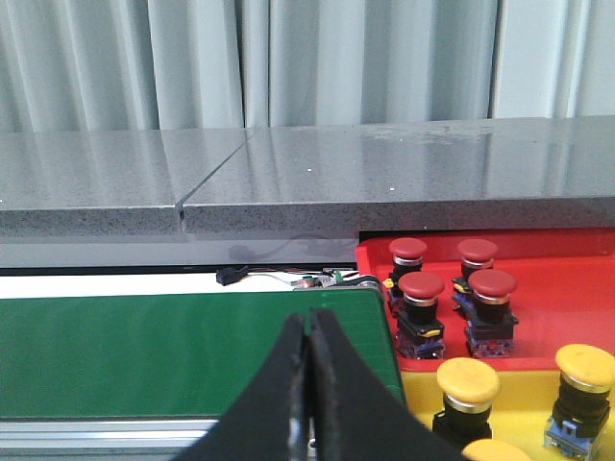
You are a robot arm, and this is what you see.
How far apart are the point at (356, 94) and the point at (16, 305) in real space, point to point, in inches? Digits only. 35.8
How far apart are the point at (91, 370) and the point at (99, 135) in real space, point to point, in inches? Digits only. 36.0
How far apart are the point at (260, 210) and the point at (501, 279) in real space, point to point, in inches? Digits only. 11.3
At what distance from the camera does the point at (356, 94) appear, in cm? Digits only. 115.2
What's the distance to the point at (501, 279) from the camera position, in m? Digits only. 0.401
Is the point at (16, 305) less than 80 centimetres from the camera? yes
